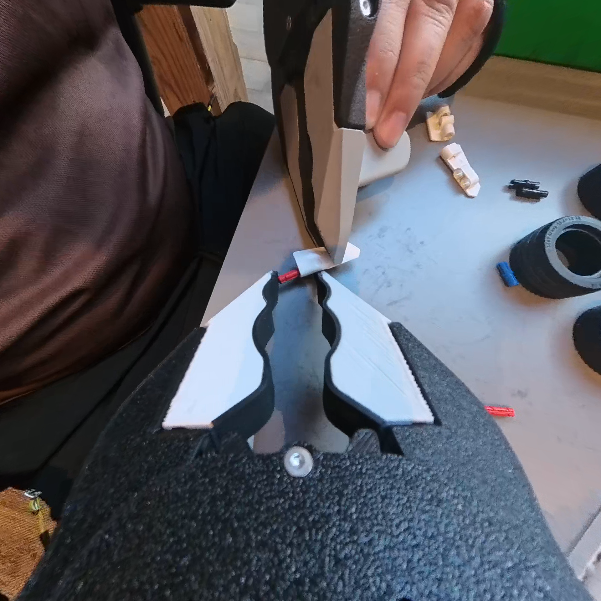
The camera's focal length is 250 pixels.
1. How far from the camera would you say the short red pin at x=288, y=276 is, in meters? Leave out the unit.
0.147
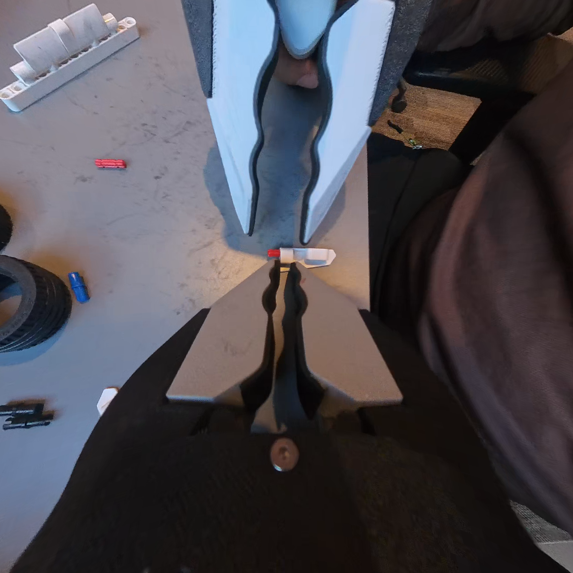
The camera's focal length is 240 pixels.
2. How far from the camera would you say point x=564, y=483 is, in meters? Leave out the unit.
0.150
